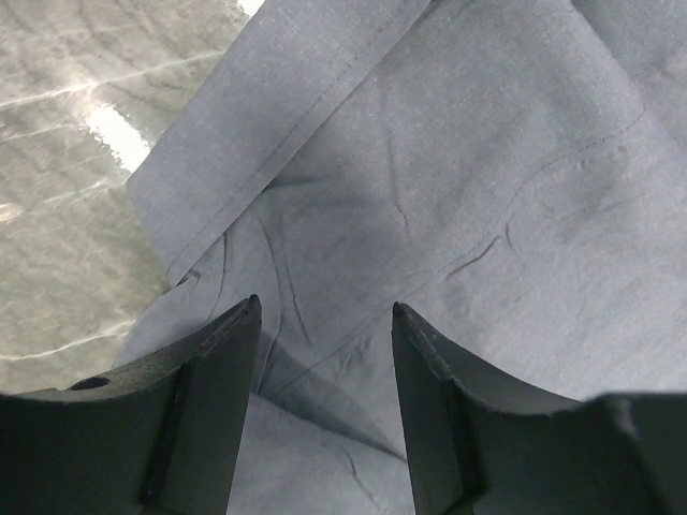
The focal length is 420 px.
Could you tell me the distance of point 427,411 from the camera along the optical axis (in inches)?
3.55

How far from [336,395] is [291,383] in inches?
1.03

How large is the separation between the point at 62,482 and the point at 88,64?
0.523 ft

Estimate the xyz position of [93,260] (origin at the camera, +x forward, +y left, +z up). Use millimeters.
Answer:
(184, 110, 0)

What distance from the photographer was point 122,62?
0.523 feet

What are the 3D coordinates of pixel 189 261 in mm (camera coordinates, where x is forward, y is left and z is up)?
(173, 63, 0)

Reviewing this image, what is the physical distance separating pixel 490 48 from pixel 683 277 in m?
0.184

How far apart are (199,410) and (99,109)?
13.5 centimetres

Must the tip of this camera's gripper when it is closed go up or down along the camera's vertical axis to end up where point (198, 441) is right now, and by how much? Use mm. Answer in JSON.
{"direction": "down", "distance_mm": 21}

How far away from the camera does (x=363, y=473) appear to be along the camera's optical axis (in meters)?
0.227

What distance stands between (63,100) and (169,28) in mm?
49

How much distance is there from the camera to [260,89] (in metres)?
0.151

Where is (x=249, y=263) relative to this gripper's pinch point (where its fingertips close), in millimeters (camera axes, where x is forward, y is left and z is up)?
(36, 35, 16)

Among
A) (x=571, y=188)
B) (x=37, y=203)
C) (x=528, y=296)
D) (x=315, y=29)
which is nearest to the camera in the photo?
(x=315, y=29)

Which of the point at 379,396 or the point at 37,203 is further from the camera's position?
the point at 379,396

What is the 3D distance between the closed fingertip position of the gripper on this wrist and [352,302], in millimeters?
53

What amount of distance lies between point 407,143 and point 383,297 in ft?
0.238

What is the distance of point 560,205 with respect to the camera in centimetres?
20.5

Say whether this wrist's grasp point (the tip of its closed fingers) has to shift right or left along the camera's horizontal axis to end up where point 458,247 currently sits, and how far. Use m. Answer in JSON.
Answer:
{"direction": "right", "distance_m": 0.061}

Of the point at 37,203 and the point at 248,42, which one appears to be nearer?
the point at 248,42

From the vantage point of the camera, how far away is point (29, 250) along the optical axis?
0.178 meters

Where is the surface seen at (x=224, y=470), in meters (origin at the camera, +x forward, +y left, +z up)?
(0.110, 0.031, -0.055)

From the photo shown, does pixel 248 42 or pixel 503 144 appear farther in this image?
pixel 503 144

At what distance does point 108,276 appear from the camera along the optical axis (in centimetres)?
18.8

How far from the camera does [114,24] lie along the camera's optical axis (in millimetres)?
155

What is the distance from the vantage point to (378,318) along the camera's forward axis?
0.208 m

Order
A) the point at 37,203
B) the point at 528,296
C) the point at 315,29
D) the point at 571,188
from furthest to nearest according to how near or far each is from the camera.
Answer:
1. the point at 528,296
2. the point at 571,188
3. the point at 37,203
4. the point at 315,29
